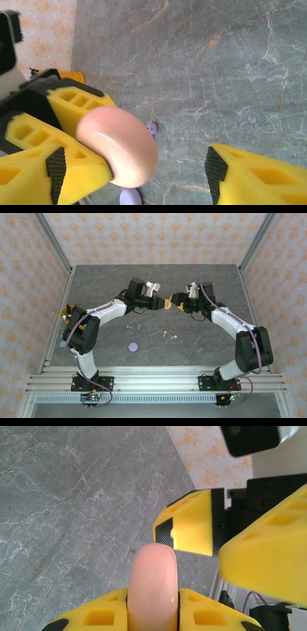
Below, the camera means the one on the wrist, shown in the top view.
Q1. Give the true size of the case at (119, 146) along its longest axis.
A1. Roughly 4.6 centimetres

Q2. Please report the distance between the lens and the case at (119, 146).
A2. Roughly 10.2 centimetres

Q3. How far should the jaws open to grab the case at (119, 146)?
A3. Roughly 2.7 centimetres

